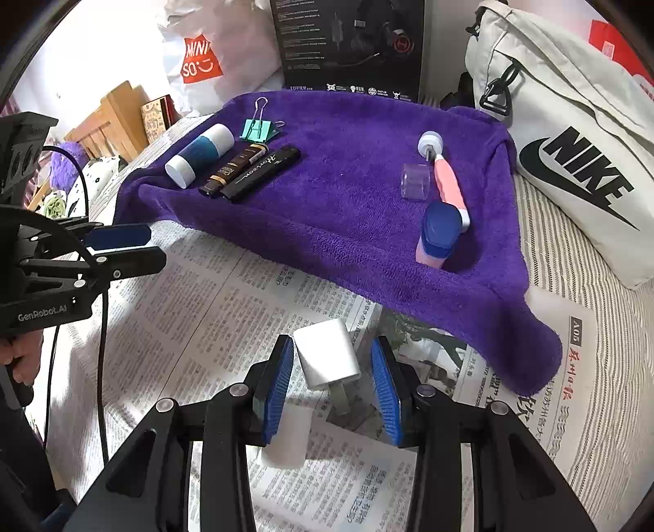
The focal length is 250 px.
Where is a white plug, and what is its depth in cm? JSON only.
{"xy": [325, 351], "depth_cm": 10.9}
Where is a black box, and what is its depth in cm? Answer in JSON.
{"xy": [368, 63], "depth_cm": 24.2}
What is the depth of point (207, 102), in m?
0.307
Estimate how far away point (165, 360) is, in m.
0.134
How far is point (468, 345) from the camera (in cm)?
12.6
